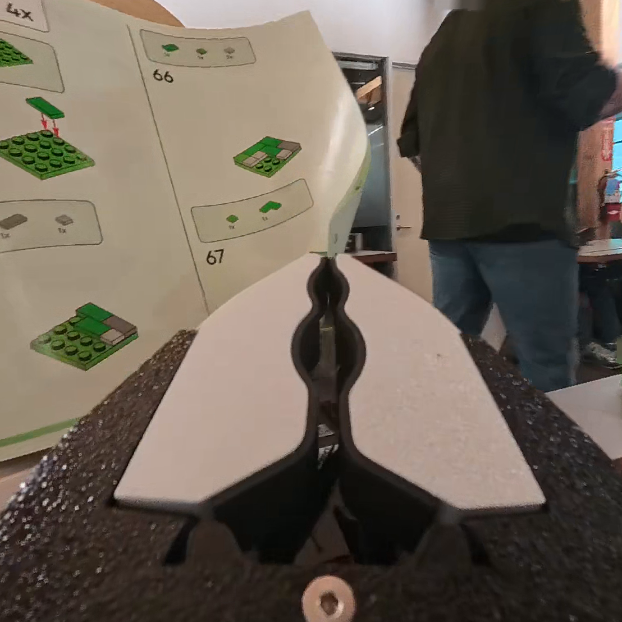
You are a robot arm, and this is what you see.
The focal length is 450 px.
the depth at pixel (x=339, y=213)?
about 7.6 inches
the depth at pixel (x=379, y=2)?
about 151.0 inches
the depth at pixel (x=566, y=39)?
about 32.3 inches
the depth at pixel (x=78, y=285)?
about 6.7 inches
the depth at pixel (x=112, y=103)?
about 7.6 inches
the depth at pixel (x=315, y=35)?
about 9.6 inches
